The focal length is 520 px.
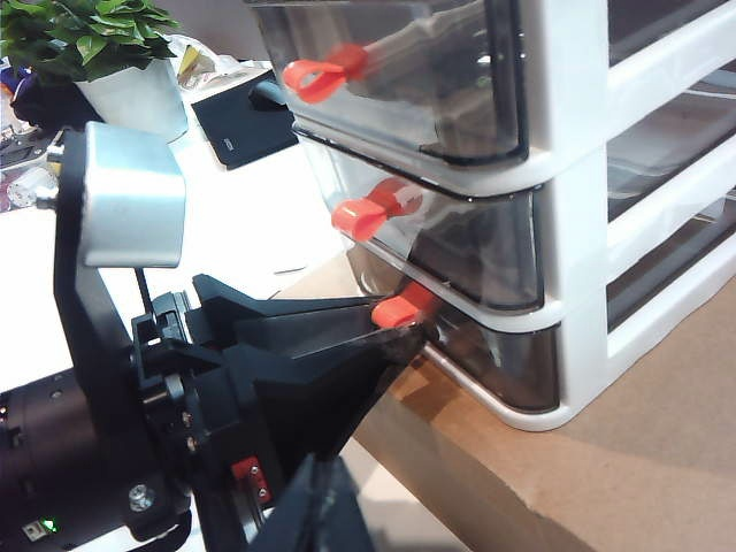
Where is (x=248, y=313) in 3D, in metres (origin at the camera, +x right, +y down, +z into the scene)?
(-0.050, 0.016, 0.209)

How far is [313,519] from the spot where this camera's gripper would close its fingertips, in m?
0.010

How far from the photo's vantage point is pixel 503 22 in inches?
4.34

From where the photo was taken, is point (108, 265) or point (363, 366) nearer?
point (108, 265)

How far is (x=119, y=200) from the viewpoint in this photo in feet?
0.402

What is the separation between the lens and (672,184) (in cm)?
17.7

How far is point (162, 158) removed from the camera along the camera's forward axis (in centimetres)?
13.6

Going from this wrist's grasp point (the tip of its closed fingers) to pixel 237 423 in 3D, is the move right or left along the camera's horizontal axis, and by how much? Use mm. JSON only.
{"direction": "left", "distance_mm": 32}

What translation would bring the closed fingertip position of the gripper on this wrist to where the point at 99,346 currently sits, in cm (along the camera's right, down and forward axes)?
(-6.3, -1.8, 4.3)

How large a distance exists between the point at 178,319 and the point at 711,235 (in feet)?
0.720

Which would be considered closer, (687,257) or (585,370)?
(585,370)

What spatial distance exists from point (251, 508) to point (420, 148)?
0.119 metres

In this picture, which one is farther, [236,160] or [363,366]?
[236,160]

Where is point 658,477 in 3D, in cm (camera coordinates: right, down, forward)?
(9.0, 6.5, 16.7)

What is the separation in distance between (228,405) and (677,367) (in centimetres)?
16.3

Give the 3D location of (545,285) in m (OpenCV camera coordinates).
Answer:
(0.050, 0.003, 0.152)

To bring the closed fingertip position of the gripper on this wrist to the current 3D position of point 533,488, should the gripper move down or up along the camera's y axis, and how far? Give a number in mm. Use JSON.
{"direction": "down", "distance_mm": 34}

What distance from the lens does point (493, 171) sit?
0.129 metres

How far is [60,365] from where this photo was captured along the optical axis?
0.463 meters

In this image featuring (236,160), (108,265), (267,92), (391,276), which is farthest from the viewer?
(267,92)

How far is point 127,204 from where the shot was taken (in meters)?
0.123

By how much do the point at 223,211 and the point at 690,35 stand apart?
56.4 centimetres

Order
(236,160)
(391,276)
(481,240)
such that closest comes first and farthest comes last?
(481,240), (391,276), (236,160)

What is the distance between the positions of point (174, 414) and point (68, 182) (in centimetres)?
7.1

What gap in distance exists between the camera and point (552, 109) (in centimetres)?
11.9

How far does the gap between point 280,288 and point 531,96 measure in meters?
0.377

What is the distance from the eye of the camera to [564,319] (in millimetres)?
159
